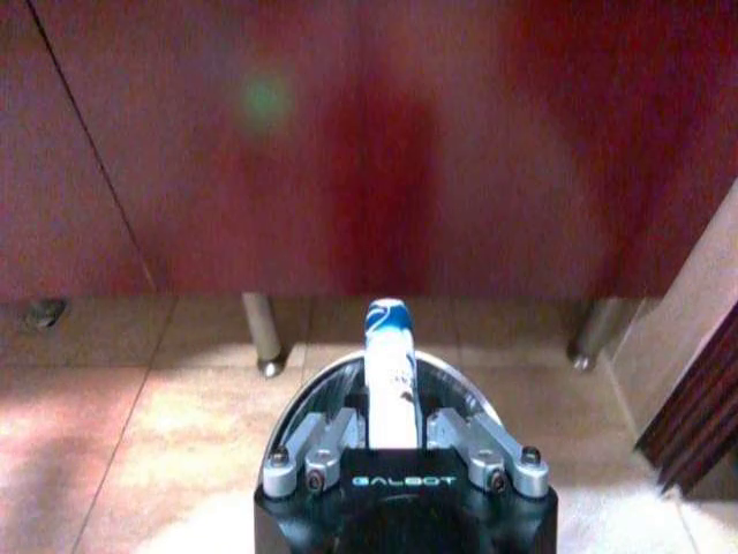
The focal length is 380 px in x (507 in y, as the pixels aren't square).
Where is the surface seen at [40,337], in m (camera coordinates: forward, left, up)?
(0.744, 0.655, -0.080)

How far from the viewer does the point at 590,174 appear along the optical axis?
1.436 feet

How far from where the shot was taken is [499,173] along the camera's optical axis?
43.8 cm

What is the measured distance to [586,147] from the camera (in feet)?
1.376

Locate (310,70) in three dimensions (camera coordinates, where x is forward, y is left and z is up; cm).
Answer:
(38.1, 6.1, 16.2)

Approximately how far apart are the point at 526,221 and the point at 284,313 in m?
0.486

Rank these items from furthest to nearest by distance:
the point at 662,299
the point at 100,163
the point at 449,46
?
the point at 662,299, the point at 100,163, the point at 449,46

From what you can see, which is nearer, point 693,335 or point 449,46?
point 449,46

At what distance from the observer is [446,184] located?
44.6cm

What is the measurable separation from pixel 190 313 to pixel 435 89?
2.022 ft

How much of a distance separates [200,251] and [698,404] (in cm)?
67.0

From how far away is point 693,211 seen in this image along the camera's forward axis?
461 mm

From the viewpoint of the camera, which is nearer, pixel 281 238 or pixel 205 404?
pixel 281 238

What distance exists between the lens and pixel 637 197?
0.453m

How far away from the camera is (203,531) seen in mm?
542

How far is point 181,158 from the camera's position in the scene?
434mm

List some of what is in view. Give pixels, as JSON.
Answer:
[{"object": "trash bin", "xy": [310, 387]}]

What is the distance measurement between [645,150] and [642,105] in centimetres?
4.4
